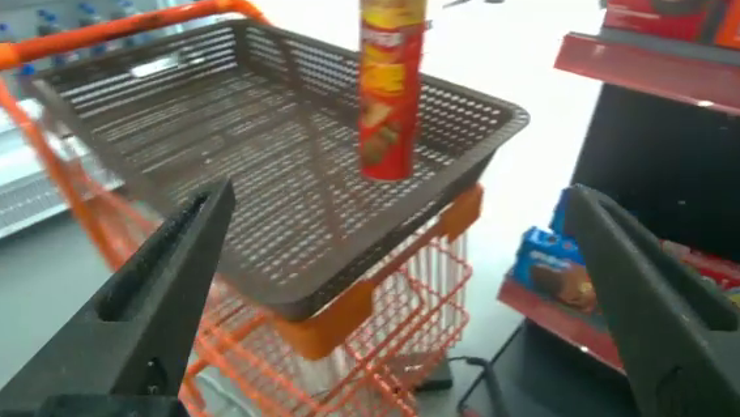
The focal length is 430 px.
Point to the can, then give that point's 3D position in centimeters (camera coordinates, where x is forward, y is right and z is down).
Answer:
(392, 79), at (40.3, 2.1, -11.9)

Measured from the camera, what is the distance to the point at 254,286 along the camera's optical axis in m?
0.321

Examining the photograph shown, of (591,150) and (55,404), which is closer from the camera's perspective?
(55,404)

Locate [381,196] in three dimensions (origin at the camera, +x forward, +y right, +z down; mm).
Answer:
(472, 12, -12)

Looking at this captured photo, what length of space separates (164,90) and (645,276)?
2.204 ft

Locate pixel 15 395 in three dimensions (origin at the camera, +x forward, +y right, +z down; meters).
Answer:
(0.064, -0.054, 0.029)

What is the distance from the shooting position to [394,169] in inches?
18.44

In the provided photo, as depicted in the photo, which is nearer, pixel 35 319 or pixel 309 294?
pixel 309 294

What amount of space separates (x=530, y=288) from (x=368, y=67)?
20.01 inches

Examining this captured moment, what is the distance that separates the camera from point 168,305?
0.086m

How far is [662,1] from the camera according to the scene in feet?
1.523

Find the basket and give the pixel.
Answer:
[209, 150]

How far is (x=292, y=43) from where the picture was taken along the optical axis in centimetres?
61.3

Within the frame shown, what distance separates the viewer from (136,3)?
54.90 inches

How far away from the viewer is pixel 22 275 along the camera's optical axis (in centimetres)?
125.0

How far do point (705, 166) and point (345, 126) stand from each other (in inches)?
20.48

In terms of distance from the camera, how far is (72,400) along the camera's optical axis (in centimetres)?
6.2

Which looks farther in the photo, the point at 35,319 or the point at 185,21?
the point at 35,319

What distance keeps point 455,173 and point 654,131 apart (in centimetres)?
43.1
